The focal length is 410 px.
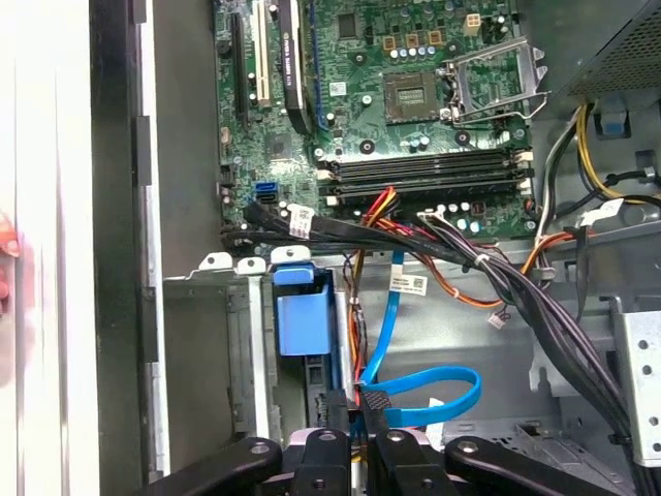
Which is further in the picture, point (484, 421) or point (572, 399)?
point (484, 421)

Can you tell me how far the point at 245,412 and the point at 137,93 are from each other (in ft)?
0.811

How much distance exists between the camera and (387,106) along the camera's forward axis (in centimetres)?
32.6

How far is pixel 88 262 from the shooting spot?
1.174 feet

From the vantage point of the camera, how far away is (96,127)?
17.6cm

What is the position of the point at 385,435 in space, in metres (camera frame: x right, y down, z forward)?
(0.017, 0.054, 0.119)

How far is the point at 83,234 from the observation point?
0.360m

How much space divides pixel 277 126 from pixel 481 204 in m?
0.172

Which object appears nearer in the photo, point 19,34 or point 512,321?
point 512,321

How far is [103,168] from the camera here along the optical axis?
6.86 inches

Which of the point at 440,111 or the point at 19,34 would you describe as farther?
the point at 19,34

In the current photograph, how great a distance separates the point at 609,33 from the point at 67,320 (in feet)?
1.451

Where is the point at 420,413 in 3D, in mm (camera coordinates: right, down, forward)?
(38, 66, 166)

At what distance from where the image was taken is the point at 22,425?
0.350 metres

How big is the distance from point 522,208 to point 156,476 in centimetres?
29.1

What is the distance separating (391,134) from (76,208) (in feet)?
0.927

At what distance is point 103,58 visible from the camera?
179 millimetres

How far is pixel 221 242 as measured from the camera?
312 mm

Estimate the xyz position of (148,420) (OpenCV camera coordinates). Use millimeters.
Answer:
(-74, 69, 168)

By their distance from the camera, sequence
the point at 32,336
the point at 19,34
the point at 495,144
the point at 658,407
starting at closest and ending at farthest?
the point at 658,407
the point at 495,144
the point at 32,336
the point at 19,34

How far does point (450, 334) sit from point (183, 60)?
0.913 feet

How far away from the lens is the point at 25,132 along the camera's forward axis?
372 mm

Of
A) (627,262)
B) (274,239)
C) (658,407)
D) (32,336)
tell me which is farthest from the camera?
(32,336)
